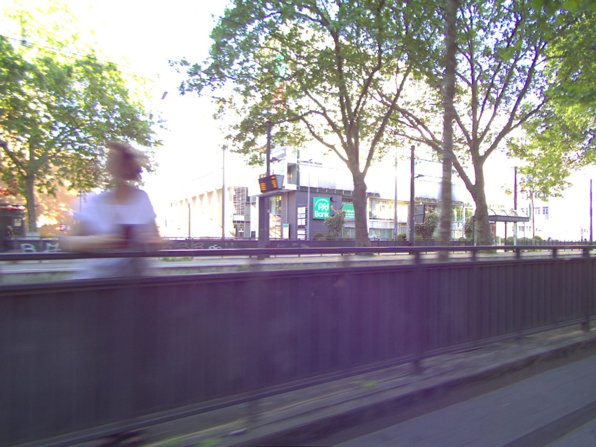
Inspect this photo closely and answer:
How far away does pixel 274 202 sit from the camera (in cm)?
4970

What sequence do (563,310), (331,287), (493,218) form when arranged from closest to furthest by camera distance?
(563,310), (331,287), (493,218)

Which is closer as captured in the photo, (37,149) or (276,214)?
(37,149)

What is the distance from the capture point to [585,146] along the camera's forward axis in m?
41.1

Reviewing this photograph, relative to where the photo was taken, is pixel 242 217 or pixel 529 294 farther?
pixel 242 217

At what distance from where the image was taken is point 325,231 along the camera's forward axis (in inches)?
1572

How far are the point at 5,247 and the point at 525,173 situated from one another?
111 feet

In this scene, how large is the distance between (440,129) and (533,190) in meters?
31.9

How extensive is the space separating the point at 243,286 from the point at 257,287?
376 mm

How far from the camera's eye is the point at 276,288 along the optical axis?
8963 millimetres

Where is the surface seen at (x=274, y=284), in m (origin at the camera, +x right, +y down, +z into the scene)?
(-0.59, 1.46, 9.14)

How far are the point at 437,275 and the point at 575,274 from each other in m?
2.42

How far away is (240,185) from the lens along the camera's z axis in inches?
2622

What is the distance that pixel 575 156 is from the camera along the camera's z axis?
1604 inches

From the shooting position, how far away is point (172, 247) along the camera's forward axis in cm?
184

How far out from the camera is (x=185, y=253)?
1.92m

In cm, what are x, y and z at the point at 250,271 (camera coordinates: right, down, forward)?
(-159, 154, 1224)

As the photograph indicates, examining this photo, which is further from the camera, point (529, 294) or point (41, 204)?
point (41, 204)

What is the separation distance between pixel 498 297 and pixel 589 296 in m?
1.80

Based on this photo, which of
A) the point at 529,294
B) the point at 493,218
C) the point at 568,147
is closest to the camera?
the point at 529,294

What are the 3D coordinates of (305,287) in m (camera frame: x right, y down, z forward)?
(0.18, 1.51, 9.00)

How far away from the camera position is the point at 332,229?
39665mm

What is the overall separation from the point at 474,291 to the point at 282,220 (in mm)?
43906
